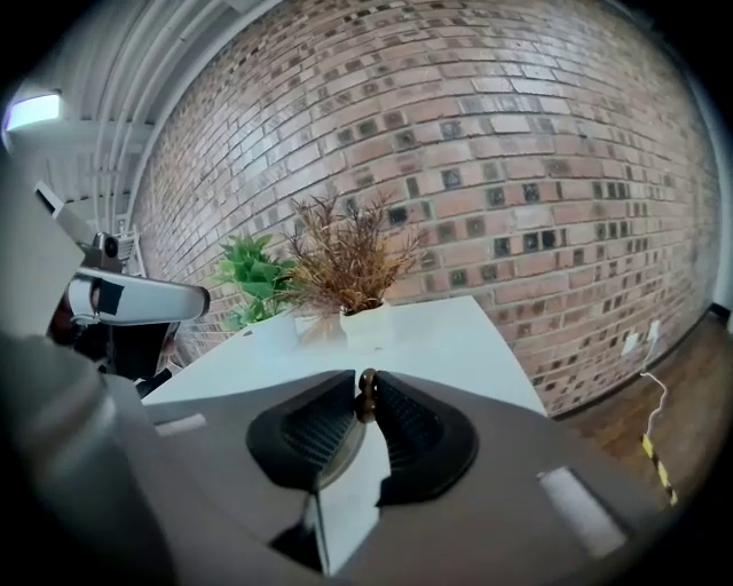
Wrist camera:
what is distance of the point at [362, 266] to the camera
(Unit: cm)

The point at [362, 266] lies at roughly 23.2 cm from the camera.

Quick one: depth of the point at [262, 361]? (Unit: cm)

Along the camera's viewing axis, the point at [262, 361] is 35.1 cm out.

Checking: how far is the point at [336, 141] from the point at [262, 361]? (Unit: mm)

The vector from the point at [336, 141] to the point at [262, 361] has a length of 574 mm.

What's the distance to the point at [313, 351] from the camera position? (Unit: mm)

The point at [313, 351] lies at roughly 346 mm from the camera.

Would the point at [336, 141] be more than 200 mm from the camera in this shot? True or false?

true

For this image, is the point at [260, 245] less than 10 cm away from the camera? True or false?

false

